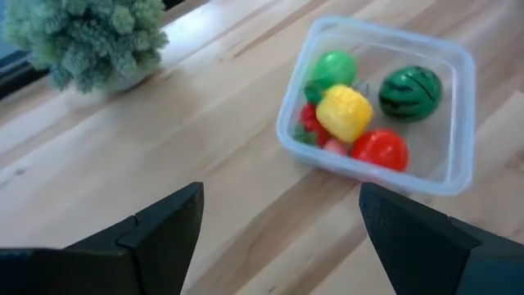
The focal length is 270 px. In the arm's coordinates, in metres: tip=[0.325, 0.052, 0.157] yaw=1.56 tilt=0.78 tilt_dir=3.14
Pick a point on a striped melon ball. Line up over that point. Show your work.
Striped melon ball: at (409, 82)
Spot straight below the gripper: (276, 241)
Offset right in the image ≈ 0.139 m
Offset up in the image ≈ 0.148 m
Image right, in the arm's axes = (cos(yaw), sin(yaw)) = (cos(1.56), sin(1.56)) = (0.011, 1.000)
Image up, in the arm's axes = (-sin(yaw), cos(yaw)) = (-1.000, 0.011)
Move = offset right × image right + offset up × image up = 0.139 × (0.011, 1.000) + 0.148 × (-1.000, 0.011) = (-0.146, 0.141) m
Goal = tip + move = (0.325, 0.052) + (-0.146, 0.141) = (0.179, 0.193) m
Length of the move = √((-0.146)² + 0.141²) = 0.203 m
Lined up already (within 0.02 m)? 0.203 ≥ 0.02, so no
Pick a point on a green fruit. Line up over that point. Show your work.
Green fruit: at (335, 67)
Spot straight below the gripper: (276, 241)
Offset right in the image ≈ 0.066 m
Offset up in the image ≈ 0.173 m
Image right, in the arm's axes = (cos(yaw), sin(yaw)) = (cos(1.56), sin(1.56)) = (0.011, 1.000)
Image up, in the arm's axes = (-sin(yaw), cos(yaw)) = (-1.000, 0.011)
Move = offset right × image right + offset up × image up = 0.066 × (0.011, 1.000) + 0.173 × (-1.000, 0.011) = (-0.172, 0.068) m
Goal = tip + move = (0.325, 0.052) + (-0.172, 0.068) = (0.153, 0.120) m
Length of the move = √((-0.172)² + 0.068²) = 0.185 m
Lined up already (within 0.02 m)? 0.185 ≥ 0.02, so no
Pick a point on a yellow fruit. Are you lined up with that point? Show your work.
Yellow fruit: at (344, 113)
Spot straight below the gripper: (276, 241)
Offset right in the image ≈ 0.067 m
Offset up in the image ≈ 0.112 m
Image right, in the arm's axes = (cos(yaw), sin(yaw)) = (cos(1.56), sin(1.56)) = (0.011, 1.000)
Image up, in the arm's axes = (-sin(yaw), cos(yaw)) = (-1.000, 0.011)
Move = offset right × image right + offset up × image up = 0.067 × (0.011, 1.000) + 0.112 × (-1.000, 0.011) = (-0.111, 0.068) m
Goal = tip + move = (0.325, 0.052) + (-0.111, 0.068) = (0.214, 0.120) m
Length of the move = √((-0.111)² + 0.068²) = 0.130 m
Lined up (within 0.02 m)? 0.130 ≥ 0.02, so no
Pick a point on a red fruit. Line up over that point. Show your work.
Red fruit: at (381, 149)
Spot straight below the gripper: (276, 241)
Offset right in the image ≈ 0.101 m
Offset up in the image ≈ 0.078 m
Image right, in the arm's axes = (cos(yaw), sin(yaw)) = (cos(1.56), sin(1.56)) = (0.011, 1.000)
Image up, in the arm's axes = (-sin(yaw), cos(yaw)) = (-1.000, 0.011)
Move = offset right × image right + offset up × image up = 0.101 × (0.011, 1.000) + 0.078 × (-1.000, 0.011) = (-0.077, 0.102) m
Goal = tip + move = (0.325, 0.052) + (-0.077, 0.102) = (0.248, 0.154) m
Length of the move = √((-0.077)² + 0.102²) = 0.128 m
Lined up already (within 0.02 m)? 0.128 ≥ 0.02, so no
